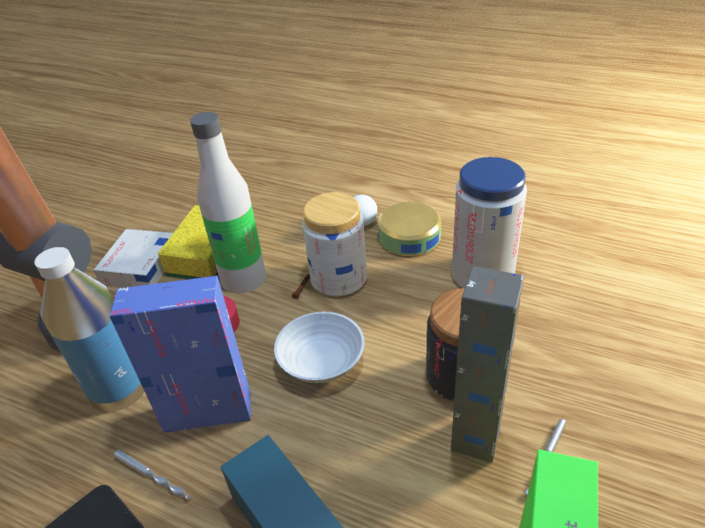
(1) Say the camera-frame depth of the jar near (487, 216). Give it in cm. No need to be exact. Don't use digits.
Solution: sixty-six centimetres
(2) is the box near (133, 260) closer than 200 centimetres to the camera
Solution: yes
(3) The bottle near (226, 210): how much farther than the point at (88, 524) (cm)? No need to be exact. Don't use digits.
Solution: fifteen centimetres
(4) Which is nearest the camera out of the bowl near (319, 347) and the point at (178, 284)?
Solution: the point at (178, 284)
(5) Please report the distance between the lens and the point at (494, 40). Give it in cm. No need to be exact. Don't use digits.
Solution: one hundred thirty-five centimetres
